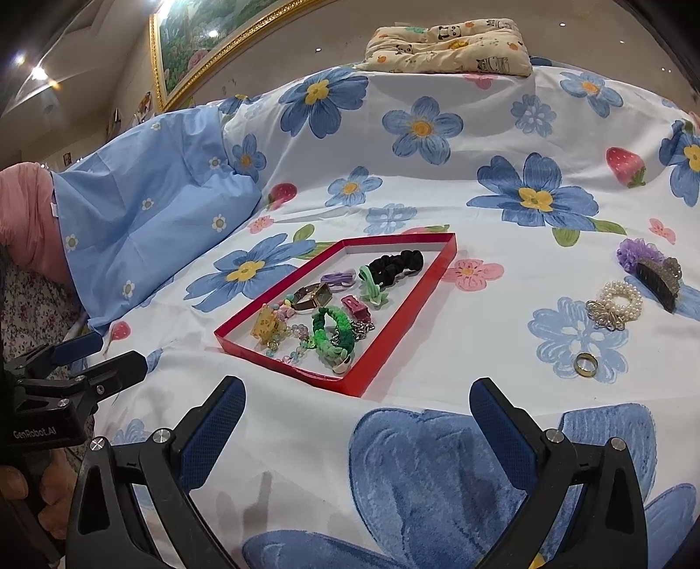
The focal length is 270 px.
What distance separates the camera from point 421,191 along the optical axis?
508 mm

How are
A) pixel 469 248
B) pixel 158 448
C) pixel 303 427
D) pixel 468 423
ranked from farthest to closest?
1. pixel 469 248
2. pixel 303 427
3. pixel 468 423
4. pixel 158 448

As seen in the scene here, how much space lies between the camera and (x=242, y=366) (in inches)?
7.85

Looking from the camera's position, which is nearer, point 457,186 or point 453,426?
point 453,426

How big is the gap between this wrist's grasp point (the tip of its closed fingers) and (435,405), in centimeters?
7.0

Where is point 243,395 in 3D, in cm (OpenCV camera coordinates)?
(-4.9, 4.1, 10.4)

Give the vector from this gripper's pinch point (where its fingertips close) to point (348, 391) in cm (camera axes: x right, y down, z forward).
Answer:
(-0.6, 2.4, 4.2)

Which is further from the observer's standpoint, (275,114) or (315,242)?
(275,114)

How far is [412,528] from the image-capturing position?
0.087 metres

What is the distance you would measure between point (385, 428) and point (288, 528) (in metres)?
0.078

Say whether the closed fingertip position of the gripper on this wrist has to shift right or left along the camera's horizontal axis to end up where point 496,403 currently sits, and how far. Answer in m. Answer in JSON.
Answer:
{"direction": "right", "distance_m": 0.050}

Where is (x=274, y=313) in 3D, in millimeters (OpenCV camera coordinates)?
(-87, 14, 278)

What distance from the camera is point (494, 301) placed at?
23.8 cm

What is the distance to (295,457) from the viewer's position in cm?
13.0

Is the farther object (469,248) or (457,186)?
(457,186)

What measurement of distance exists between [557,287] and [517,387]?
14.0cm

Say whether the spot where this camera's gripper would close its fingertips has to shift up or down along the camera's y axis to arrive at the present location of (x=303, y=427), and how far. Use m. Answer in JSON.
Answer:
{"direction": "down", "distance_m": 0.038}

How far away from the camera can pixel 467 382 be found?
173 millimetres

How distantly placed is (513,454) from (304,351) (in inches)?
8.15

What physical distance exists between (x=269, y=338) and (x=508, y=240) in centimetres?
33.1

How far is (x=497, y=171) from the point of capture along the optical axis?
44.7 cm

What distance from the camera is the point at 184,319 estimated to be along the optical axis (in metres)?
0.358

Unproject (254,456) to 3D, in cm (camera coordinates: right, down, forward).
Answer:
(-6.1, 9.4, 13.5)

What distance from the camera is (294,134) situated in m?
0.587

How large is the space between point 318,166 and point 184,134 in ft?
1.749

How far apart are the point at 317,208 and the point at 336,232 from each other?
0.409ft

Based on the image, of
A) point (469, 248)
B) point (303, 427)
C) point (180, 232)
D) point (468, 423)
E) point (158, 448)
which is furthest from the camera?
point (180, 232)
